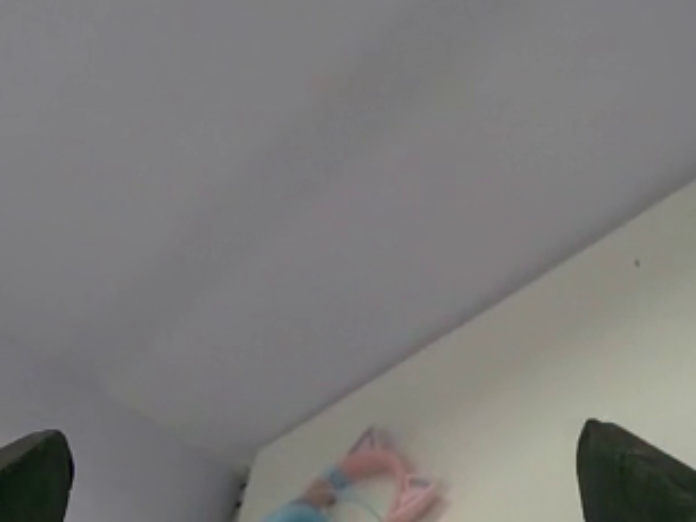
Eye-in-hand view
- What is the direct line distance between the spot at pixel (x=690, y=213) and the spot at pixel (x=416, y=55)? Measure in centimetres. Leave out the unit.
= 26.5
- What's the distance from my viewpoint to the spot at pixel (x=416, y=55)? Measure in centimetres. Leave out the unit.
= 75.3
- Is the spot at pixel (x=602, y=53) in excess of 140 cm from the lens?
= No
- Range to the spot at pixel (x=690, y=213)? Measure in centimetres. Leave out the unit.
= 75.4
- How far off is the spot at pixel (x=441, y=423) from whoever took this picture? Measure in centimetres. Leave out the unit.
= 85.7
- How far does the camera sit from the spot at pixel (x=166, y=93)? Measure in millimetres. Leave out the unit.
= 818
